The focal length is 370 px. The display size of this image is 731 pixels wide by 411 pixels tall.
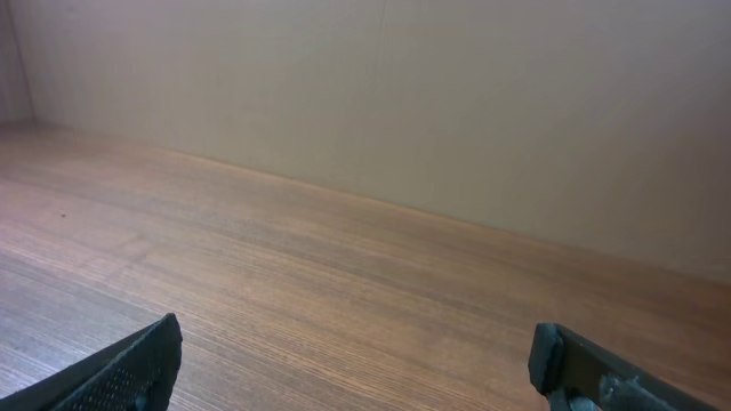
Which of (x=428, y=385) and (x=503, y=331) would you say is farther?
(x=503, y=331)

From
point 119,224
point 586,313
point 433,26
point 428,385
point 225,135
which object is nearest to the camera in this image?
point 428,385

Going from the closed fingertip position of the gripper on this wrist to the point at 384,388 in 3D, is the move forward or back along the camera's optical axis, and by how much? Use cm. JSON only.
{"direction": "forward", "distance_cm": 21.2}

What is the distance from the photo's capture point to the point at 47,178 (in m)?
0.587

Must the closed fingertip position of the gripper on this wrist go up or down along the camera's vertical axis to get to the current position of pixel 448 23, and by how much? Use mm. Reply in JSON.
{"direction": "up", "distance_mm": 294}

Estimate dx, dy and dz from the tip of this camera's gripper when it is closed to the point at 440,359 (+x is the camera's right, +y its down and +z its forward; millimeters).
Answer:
(73, 108, 247)

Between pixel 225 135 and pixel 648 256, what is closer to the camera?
pixel 648 256

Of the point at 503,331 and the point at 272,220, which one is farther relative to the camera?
the point at 272,220

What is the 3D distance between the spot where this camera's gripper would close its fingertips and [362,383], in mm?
243

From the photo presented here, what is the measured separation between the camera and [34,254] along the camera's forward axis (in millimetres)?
413

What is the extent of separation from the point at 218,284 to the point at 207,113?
43.3cm

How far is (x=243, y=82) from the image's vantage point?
66.5cm

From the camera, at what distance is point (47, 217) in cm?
48.5

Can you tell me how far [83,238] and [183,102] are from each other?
364 millimetres

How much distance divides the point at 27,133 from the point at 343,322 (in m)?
0.836

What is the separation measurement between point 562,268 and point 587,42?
0.305 metres

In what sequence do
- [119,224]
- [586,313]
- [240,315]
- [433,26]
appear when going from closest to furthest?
[240,315] → [586,313] → [119,224] → [433,26]

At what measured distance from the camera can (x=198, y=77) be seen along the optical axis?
27.23 inches

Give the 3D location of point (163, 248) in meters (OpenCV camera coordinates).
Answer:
(-0.242, 0.054, 0.451)

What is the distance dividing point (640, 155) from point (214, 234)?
0.594 metres

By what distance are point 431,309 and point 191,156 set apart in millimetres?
588

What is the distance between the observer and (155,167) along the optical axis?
682 mm

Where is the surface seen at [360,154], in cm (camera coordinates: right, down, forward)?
(-0.2, -8.7, 64.4)

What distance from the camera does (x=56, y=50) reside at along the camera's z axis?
2.549ft

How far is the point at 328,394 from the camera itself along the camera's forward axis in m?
0.295

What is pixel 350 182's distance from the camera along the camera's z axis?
67.0 cm

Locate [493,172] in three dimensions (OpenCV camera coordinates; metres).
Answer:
(0.208, -0.050, 0.583)
